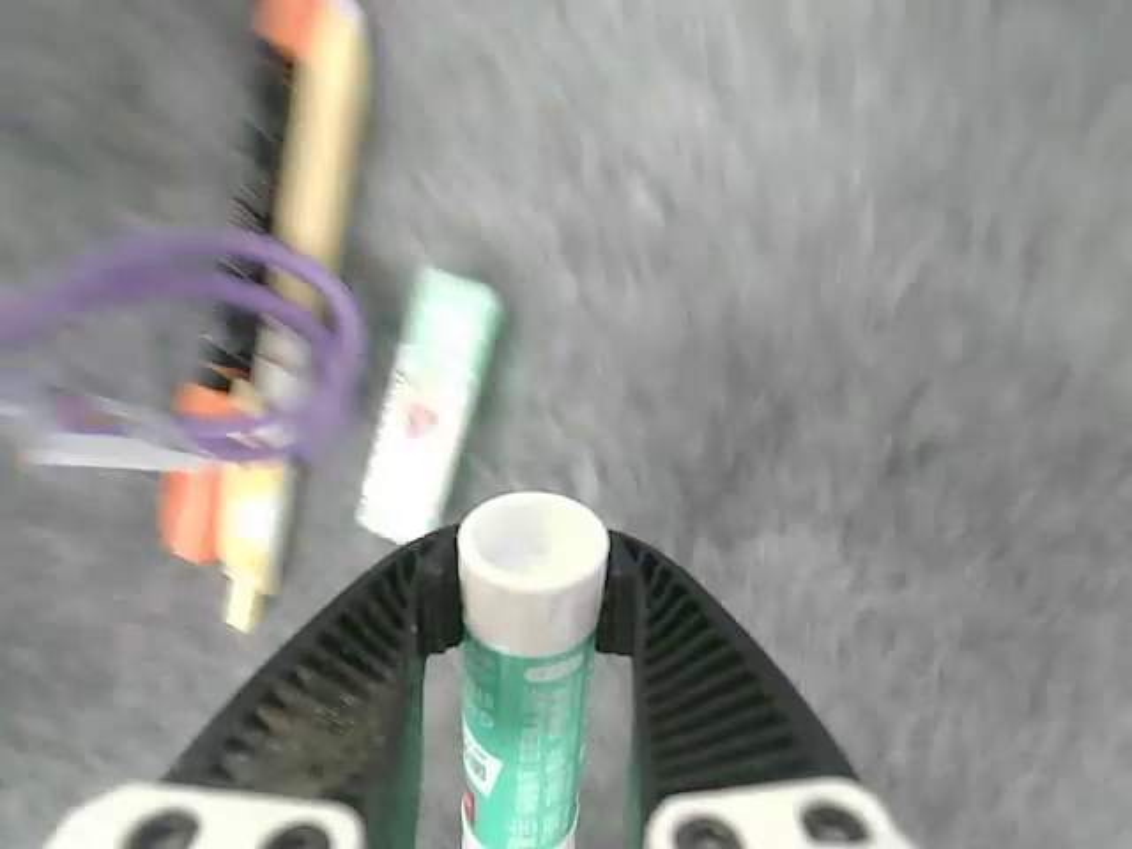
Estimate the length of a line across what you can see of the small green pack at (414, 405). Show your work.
Physical size ≈ 2.1 cm
Endpoints: (384, 397), (472, 420)
Apparent size = √((472 - 384)² + (420 - 397)²) = 91 px
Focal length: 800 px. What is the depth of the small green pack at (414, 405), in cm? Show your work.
Distance from the camera = focal length · physical size / apparent size = 800 · 2.1 / 91 = 18.5 cm
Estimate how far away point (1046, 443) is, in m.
0.201
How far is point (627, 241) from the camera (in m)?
0.195
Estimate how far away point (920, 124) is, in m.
0.192
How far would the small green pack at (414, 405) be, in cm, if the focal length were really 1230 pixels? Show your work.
Distance from the camera = focal length · physical size / apparent size = 1230 · 2.1 / 91 = 28.4 cm
